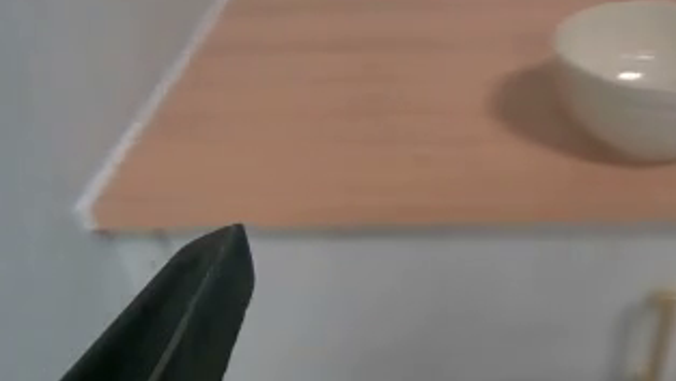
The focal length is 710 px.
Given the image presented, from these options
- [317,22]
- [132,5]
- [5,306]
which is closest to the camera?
[5,306]

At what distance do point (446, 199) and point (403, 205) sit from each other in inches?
1.06

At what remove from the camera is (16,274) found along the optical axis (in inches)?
16.12

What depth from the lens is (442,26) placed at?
0.677 metres

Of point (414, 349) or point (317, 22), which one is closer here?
point (414, 349)

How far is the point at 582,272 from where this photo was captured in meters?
0.456

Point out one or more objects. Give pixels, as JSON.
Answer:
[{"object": "bowl", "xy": [662, 78]}]

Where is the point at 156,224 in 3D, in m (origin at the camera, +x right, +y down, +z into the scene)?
(-0.110, 0.023, 0.463)

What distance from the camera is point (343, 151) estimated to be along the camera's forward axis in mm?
490

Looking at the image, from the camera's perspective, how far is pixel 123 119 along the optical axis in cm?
52.1

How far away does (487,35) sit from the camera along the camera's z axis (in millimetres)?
659

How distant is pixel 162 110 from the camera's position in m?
0.563

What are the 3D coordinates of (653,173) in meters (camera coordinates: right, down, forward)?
(0.206, -0.013, 0.433)

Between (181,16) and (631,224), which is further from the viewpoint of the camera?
(181,16)

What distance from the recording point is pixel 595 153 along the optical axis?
1.506 ft

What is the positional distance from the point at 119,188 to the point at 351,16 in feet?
1.076

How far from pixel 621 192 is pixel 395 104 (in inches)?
7.73

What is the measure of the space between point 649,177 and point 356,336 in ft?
0.787
